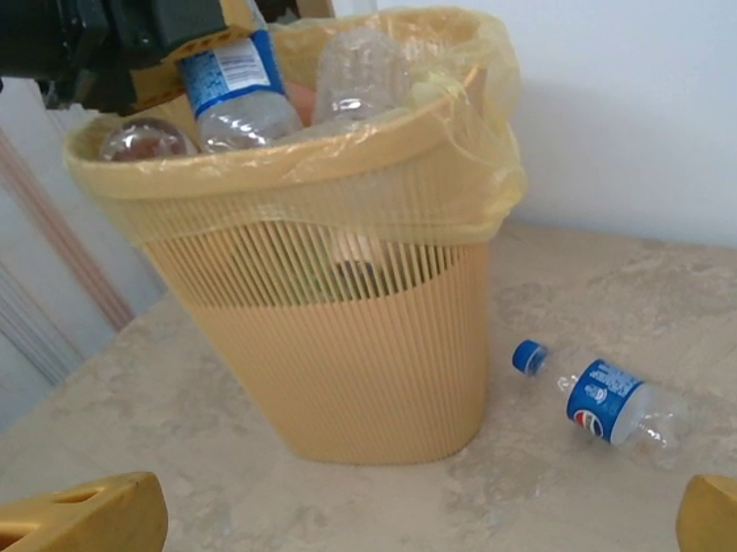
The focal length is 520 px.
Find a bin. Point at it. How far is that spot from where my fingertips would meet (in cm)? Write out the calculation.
Where the fingertips would meet: at (421, 498), depth ≈ 9.4 cm
Bin: at (360, 360), depth ≈ 35.3 cm
Ahead = object depth − fingertip depth = 35.3 − 9.4 = 25.9 cm
Right of the fingertips ≈ -3.9 cm
Down from the fingertips ≈ -0.1 cm
Total distance = √(ahead² + right² + down²) = √(25.9² + (-3.9)² + (-0.1)²) = 26.2 cm
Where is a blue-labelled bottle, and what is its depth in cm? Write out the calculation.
Pixel: (640, 417)
Edge pixels: (514, 356), (680, 439)
Size in the image = √((680 − 514)² + (439 − 356)²) = 186 px
True size ≈ 15.2 cm
Distance from the camera = focal length × true size / size in the image = 520 × 15.2 / 186 = 42.5 cm
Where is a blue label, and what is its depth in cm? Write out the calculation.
Pixel: (602, 391)
Edge pixels: (584, 427), (617, 369)
Size in the image = √((617 − 584)² + (427 − 369)²) = 67 px
True size ≈ 5.3 cm
Distance from the camera = focal length × true size / size in the image = 520 × 5.3 / 67 = 41.1 cm
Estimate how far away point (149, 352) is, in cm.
63.0
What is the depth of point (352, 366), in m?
0.36
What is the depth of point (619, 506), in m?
0.39
